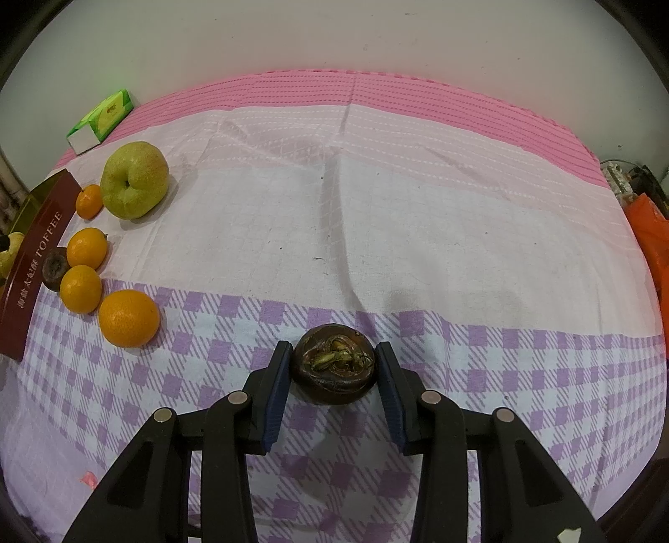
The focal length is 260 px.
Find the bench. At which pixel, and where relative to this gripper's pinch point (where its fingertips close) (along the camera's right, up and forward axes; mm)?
[418, 230], offset (55, 72, 31)

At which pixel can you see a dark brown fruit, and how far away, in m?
[333,370], 0.103 m

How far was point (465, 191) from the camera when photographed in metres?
0.18

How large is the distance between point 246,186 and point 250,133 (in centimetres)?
8.5

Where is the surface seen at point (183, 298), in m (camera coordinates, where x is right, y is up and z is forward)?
(-0.091, -0.009, 0.139)

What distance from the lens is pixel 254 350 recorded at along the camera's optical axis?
0.13 metres

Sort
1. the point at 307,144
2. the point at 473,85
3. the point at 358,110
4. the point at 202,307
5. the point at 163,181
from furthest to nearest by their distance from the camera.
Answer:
the point at 473,85, the point at 358,110, the point at 307,144, the point at 163,181, the point at 202,307

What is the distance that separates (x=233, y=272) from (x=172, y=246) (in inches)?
2.27

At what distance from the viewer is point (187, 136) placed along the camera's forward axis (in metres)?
0.23

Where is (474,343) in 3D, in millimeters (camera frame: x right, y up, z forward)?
(80, -34, 127)

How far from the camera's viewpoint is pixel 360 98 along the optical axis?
0.25 meters

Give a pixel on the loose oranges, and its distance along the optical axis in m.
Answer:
(128,318), 0.104 m

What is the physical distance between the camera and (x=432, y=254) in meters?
0.15

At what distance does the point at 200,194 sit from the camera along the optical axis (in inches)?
6.99

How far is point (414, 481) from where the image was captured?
0.09 metres

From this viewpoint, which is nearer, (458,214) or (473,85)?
(458,214)

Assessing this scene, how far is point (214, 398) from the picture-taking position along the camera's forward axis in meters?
0.11

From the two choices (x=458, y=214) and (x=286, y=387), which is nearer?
(x=286, y=387)

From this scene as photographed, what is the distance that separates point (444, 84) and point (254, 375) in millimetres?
461

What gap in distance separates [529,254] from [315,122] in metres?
0.23
